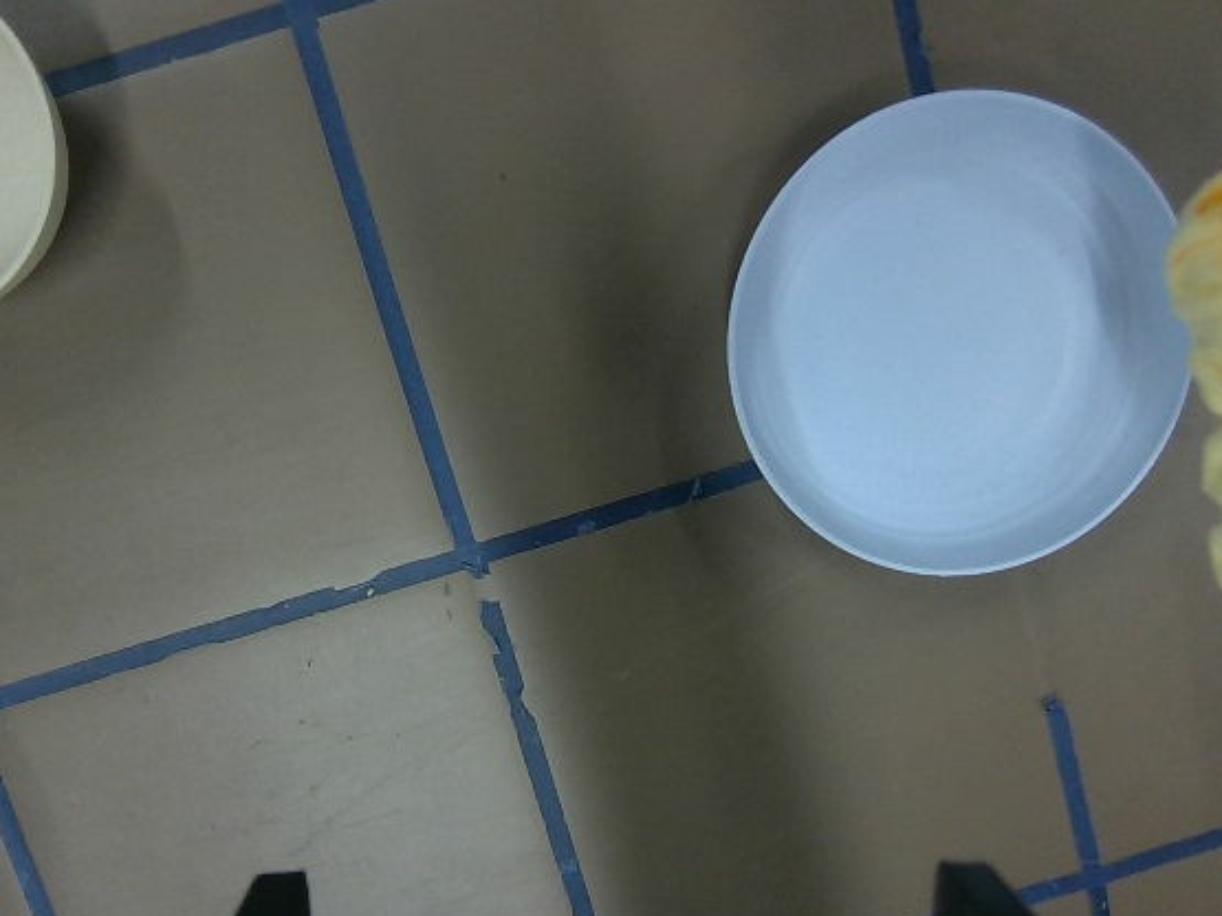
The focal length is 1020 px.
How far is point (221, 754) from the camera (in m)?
0.47
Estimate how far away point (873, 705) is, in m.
0.48
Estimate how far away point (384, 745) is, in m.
0.47
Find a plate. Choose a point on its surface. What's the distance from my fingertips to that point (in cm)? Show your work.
Where the fingertips would meet: pixel (613, 891), depth: about 16.0 cm
Plate: pixel (961, 344), depth: about 44.9 cm
Ahead = object depth - fingertip depth = 44.9 - 16.0 = 28.9 cm
Right of the fingertips: about 17.5 cm
Down from the fingertips: about -13.6 cm
Total distance = sqrt(ahead^2 + right^2 + down^2) = sqrt(28.9^2 + 17.5^2 + (-13.6)^2) = 36.4 cm
